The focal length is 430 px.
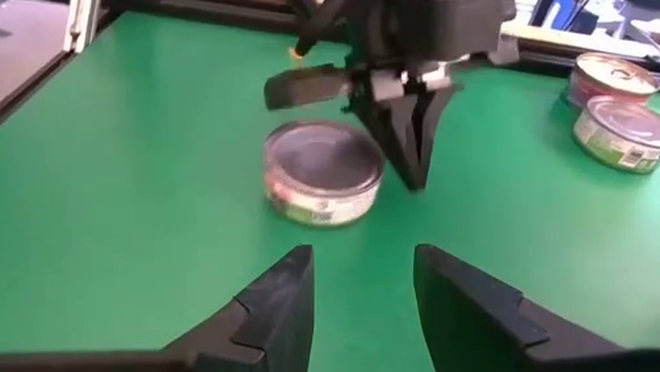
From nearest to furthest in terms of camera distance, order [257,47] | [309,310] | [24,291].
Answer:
[309,310]
[24,291]
[257,47]

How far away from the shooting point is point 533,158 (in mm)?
404

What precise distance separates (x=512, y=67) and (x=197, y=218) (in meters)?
0.454

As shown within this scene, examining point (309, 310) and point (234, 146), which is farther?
point (234, 146)

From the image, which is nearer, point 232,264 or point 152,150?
point 232,264

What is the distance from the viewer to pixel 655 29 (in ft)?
9.149

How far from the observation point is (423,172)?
301 mm

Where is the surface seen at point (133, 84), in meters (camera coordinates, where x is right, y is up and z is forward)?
(-0.185, 0.095, 0.399)

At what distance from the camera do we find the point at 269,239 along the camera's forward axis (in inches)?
11.19

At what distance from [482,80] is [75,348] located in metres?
0.487

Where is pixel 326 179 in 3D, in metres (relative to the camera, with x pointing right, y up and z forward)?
(-0.003, 0.004, 0.283)

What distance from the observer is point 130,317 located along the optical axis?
0.229 m

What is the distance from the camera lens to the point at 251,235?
28.4 centimetres

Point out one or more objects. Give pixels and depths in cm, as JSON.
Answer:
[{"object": "tuna tin", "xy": [323, 170], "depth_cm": 28.8}]

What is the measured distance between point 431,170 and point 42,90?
34.8 cm

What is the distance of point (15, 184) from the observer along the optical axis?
28.7cm

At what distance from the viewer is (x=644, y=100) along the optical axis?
1.442 ft

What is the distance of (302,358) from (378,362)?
163mm
